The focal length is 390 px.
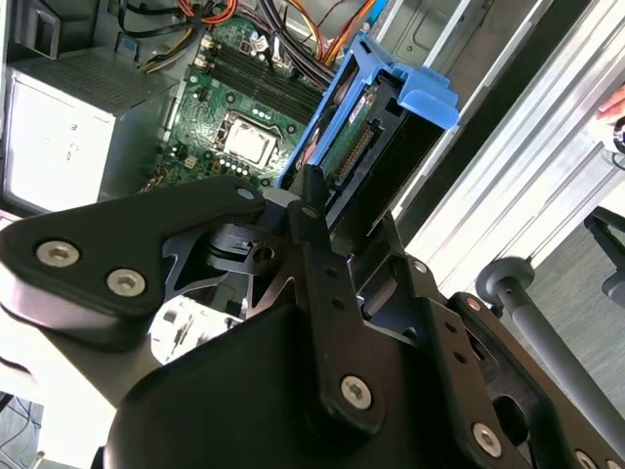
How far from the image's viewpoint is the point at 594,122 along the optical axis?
0.438 meters

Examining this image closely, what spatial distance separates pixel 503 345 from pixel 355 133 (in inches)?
3.24

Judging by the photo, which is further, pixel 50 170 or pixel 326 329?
pixel 50 170

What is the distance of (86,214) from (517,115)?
47.6 centimetres

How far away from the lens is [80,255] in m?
0.070

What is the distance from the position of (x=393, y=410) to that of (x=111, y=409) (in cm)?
4.9

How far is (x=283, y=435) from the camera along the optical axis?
0.199ft

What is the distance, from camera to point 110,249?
0.241 feet

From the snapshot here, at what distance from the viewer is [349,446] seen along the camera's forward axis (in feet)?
0.205

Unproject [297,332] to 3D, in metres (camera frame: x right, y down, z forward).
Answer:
(-0.003, 0.021, 0.080)

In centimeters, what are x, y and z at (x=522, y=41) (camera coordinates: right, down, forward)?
(13.9, -12.5, 25.1)

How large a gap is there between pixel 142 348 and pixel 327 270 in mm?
44

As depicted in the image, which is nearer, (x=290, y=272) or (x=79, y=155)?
(x=290, y=272)

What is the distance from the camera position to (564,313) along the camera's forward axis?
5.350 ft

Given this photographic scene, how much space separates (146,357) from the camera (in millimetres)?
70

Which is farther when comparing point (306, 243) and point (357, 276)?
point (357, 276)

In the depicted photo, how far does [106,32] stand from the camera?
405 millimetres

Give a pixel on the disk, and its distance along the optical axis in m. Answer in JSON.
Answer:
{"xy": [375, 122], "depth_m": 0.131}
